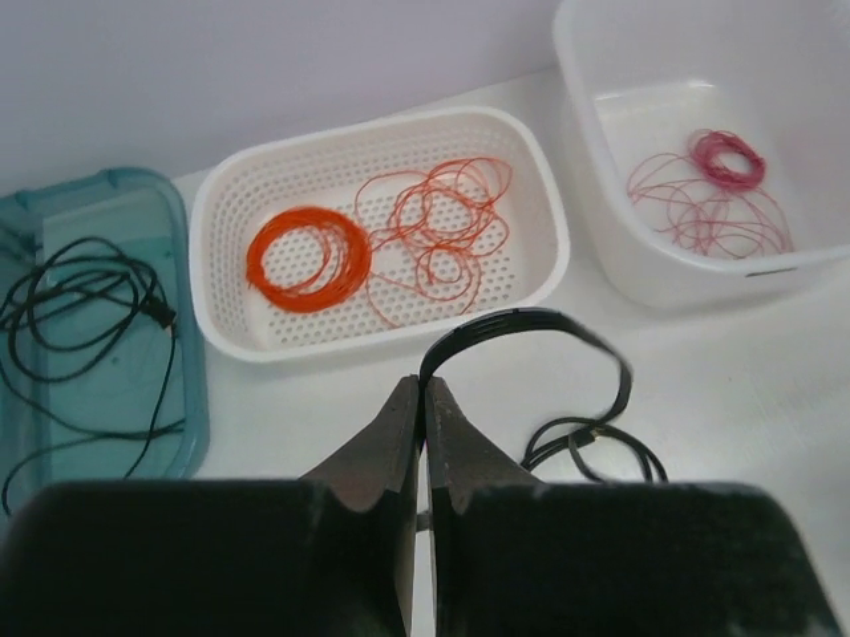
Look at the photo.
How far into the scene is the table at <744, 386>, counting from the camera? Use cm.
~50.8 cm
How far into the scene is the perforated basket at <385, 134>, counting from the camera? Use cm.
~55.6 cm
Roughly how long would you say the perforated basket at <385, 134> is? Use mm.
~359 mm
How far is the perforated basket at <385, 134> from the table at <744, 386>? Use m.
~0.447 m
